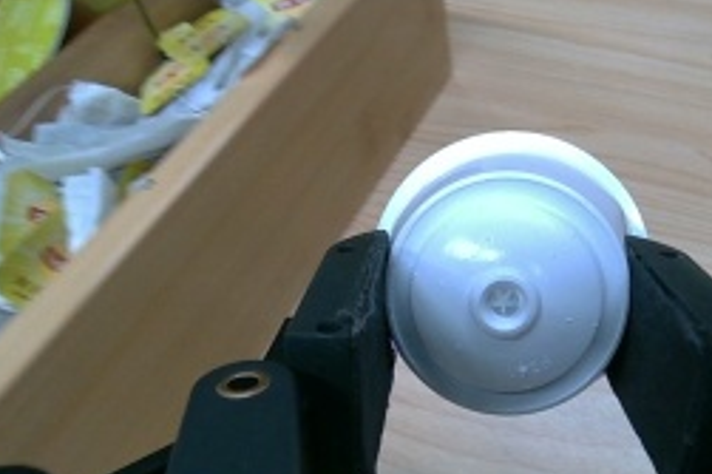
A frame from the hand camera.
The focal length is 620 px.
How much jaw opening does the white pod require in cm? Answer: around 3.6 cm
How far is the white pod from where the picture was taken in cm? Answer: around 8.9 cm
